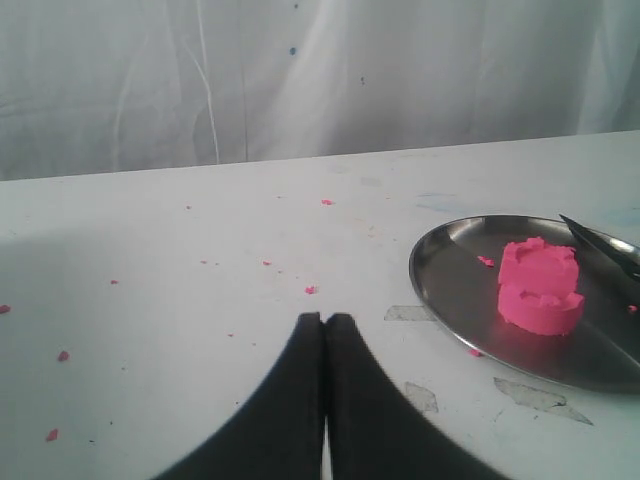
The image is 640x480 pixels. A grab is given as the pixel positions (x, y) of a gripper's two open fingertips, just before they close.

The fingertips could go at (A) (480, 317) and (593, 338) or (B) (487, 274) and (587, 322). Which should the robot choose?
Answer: B

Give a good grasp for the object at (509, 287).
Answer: [[485, 289], [586, 295]]

